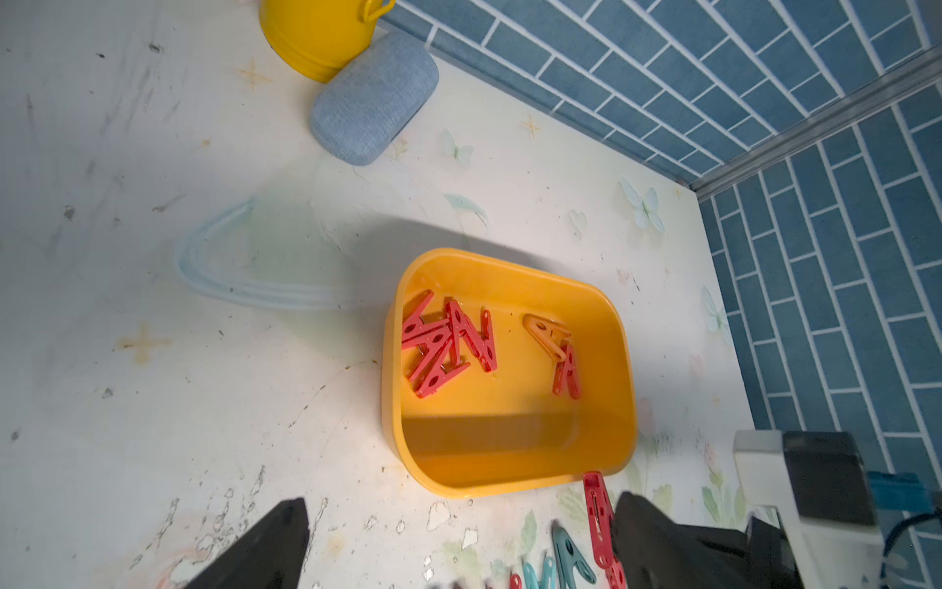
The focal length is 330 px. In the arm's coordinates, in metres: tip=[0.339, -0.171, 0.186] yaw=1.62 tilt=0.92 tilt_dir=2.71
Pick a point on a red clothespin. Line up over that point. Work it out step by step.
Red clothespin: at (593, 483)
Going straight down, the gripper lands at: (334, 456)
Offset right in the image ≈ 0.183 m
Offset up in the image ≈ -0.021 m
Image right, in the arm's axes = (cos(yaw), sin(yaw)) = (cos(1.62), sin(1.62)) = (-0.049, 0.999)
Image up, in the arm's axes = (-sin(yaw), cos(yaw)) = (-0.999, -0.049)
Move = offset right · image right + offset up · image up = 0.183 · (-0.049, 0.999) + (-0.021) · (-0.999, -0.049) = (0.012, 0.184) m
Target = tip + move = (0.339, -0.171) + (0.012, 0.184) = (0.351, 0.013) m
Distance to move = √(0.012² + 0.184²) = 0.184 m
Lined up before moving (within 0.02 m)? 0.184 ≥ 0.02, so no
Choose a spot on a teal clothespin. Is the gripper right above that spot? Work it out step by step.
Teal clothespin: at (570, 559)
Going straight down, the gripper lands at: (334, 456)
Offset right in the image ≈ 0.218 m
Offset up in the image ≈ -0.091 m
Image right, in the arm's axes = (cos(yaw), sin(yaw)) = (cos(1.62), sin(1.62)) = (-0.049, 0.999)
Image up, in the arm's axes = (-sin(yaw), cos(yaw)) = (-0.999, -0.049)
Move = offset right · image right + offset up · image up = 0.218 · (-0.049, 0.999) + (-0.091) · (-0.999, -0.049) = (0.080, 0.222) m
Target = tip + move = (0.339, -0.171) + (0.080, 0.222) = (0.419, 0.051) m
Distance to move = √(0.080² + 0.222²) = 0.236 m
Lined up (within 0.02 m)? 0.236 ≥ 0.02, so no
